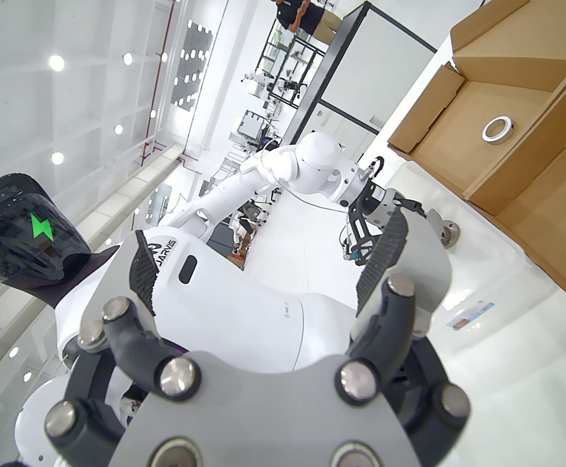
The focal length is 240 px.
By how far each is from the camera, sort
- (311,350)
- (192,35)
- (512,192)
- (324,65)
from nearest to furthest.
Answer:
1. (512,192)
2. (311,350)
3. (324,65)
4. (192,35)

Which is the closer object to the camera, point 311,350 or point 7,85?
point 311,350

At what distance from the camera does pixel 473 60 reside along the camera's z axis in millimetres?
437

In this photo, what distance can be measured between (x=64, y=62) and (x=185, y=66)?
2.951m

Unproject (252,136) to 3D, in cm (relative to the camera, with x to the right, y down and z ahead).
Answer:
(-78.7, -228.4, 548.5)

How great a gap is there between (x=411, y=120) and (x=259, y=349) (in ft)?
2.038

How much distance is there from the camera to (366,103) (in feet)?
3.168

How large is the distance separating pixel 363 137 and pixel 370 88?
20.0 centimetres

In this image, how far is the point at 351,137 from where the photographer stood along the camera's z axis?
3.440ft

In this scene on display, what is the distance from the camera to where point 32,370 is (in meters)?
4.318

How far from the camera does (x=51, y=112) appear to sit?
144.98 inches

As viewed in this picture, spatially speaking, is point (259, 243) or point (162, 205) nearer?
point (259, 243)

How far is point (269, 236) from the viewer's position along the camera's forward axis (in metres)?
4.998

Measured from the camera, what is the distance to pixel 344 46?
0.837m

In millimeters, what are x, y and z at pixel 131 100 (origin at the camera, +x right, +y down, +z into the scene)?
(-3707, -3207, 5311)

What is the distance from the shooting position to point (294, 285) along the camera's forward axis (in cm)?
304.2

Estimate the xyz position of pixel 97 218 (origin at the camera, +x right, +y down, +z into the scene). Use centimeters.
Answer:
(-437.9, -32.4, 530.6)

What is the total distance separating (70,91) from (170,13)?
340.8cm

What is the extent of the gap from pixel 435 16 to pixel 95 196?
7.007 metres

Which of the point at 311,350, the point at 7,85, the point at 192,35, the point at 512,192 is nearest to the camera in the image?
the point at 512,192

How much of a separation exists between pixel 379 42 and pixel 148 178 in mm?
6615

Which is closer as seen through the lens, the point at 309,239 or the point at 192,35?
the point at 309,239

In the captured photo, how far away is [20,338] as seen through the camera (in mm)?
3870
